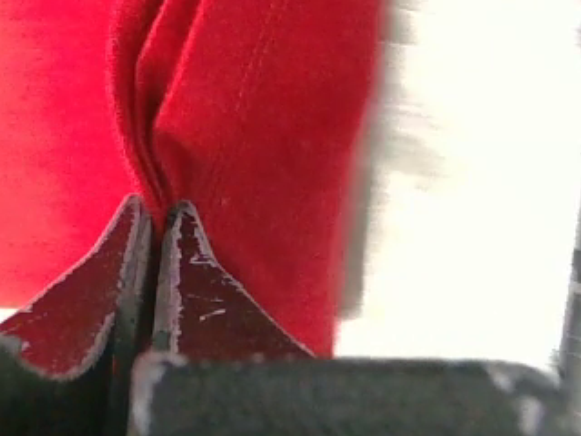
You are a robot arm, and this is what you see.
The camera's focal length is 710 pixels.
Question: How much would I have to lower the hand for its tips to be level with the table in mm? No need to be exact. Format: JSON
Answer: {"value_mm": 49}

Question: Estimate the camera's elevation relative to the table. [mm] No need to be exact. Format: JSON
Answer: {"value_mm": 182}

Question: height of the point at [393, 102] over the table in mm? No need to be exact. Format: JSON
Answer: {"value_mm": 0}

